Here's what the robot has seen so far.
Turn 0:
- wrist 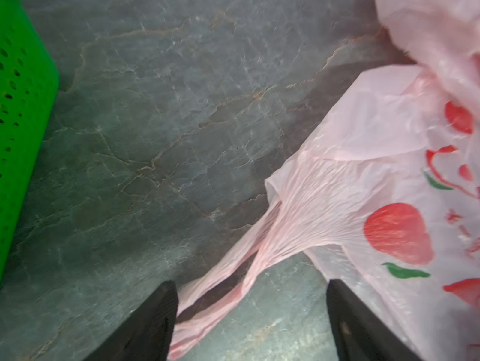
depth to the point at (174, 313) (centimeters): 10
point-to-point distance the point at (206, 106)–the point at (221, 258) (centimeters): 13
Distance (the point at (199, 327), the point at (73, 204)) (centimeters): 14
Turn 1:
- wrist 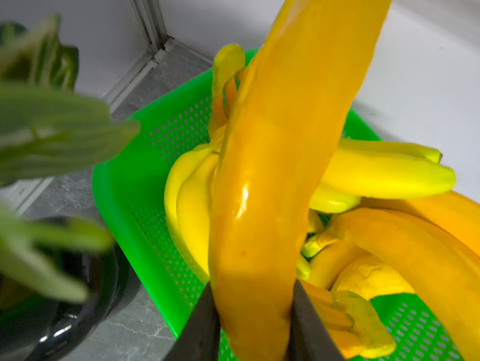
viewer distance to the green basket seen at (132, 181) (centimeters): 21
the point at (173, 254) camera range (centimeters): 21
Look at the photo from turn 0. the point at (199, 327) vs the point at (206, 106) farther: point at (206, 106)
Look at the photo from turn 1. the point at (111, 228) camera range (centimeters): 18
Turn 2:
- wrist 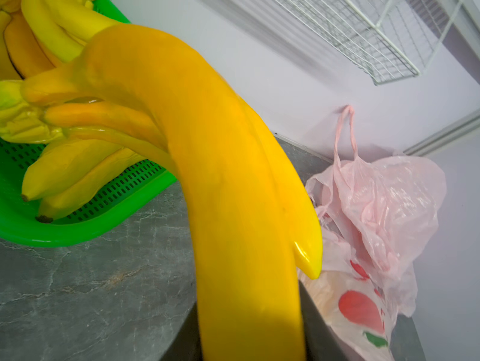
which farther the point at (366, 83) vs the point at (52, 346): point at (366, 83)
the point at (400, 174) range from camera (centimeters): 53
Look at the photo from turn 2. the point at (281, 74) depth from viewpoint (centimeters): 45
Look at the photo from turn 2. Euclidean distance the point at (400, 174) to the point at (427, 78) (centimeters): 22
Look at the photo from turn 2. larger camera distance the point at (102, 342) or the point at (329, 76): point at (329, 76)
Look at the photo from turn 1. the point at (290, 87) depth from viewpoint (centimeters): 5
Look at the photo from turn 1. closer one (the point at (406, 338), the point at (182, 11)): point at (406, 338)
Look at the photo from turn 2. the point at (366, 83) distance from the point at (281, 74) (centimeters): 21
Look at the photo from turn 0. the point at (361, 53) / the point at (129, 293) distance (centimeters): 35
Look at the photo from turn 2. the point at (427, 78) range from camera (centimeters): 45
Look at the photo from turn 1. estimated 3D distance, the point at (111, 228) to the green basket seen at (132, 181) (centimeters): 5
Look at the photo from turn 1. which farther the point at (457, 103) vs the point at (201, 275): point at (457, 103)
